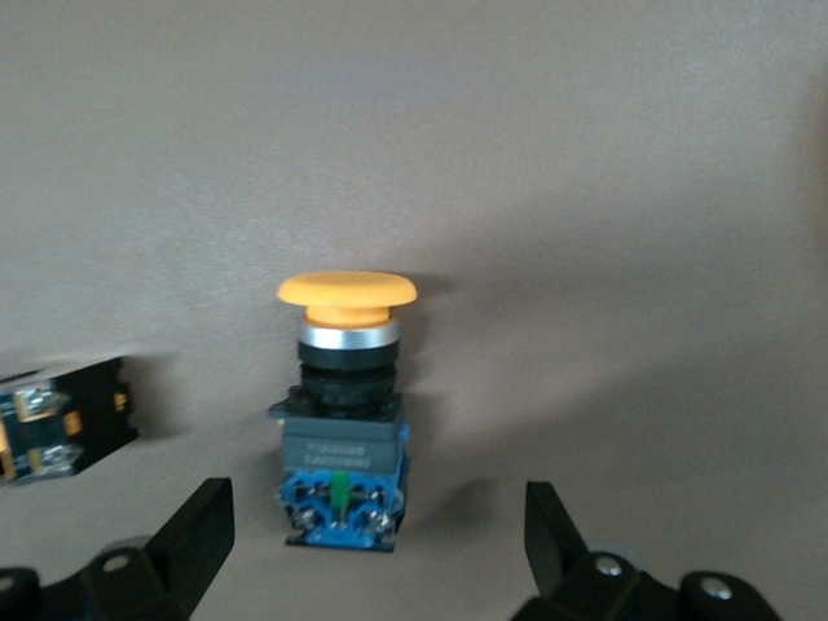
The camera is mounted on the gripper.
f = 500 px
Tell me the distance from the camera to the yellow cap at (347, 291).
Around 136 mm.
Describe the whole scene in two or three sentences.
A push-button switch with a wide yellow top, a silver ring and a blue lower section lies on a plain grey surface. Another dark electrical part with metal terminals is partly cut off at the left edge. Two black gripper fingers reach in from the bottom corners, and soft shadows fall across the surface.
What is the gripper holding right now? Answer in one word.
Nothing
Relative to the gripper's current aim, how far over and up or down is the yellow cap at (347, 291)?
You'd go 8 mm left and 68 mm up.
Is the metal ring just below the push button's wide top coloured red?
No, it's silver.
